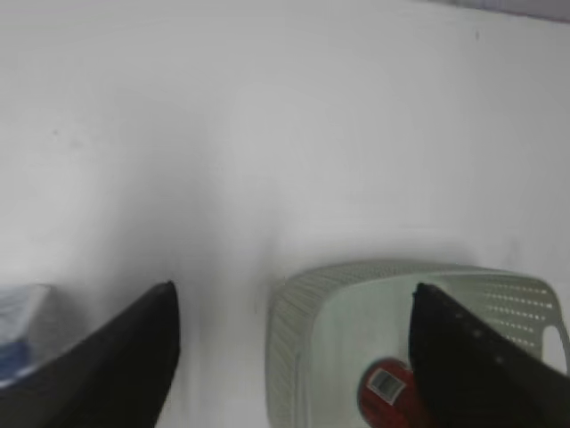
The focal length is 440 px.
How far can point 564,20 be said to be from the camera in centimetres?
43.1

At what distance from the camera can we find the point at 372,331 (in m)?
0.351

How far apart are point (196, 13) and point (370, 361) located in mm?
288

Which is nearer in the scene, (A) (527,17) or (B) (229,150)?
(B) (229,150)

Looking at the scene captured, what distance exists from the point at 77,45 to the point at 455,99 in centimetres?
29.6

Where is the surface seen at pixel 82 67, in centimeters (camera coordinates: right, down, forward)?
(-12.2, -8.0, 26.7)

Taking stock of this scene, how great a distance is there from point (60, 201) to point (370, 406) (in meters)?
0.269

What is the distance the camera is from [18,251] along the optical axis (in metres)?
0.257

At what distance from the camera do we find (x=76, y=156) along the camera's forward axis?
267 millimetres

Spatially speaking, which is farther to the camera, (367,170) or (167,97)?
(367,170)

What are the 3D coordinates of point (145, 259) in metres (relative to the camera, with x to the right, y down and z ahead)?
(-0.090, 0.039, 0.284)

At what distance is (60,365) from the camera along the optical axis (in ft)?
0.260

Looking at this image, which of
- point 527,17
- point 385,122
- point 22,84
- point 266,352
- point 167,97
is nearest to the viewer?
point 22,84

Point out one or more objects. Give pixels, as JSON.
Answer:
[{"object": "basket", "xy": [303, 348]}]

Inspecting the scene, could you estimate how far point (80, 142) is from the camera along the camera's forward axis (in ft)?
0.879

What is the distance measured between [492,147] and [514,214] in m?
0.067

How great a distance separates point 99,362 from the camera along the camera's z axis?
7.9cm

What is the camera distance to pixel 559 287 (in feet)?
1.439
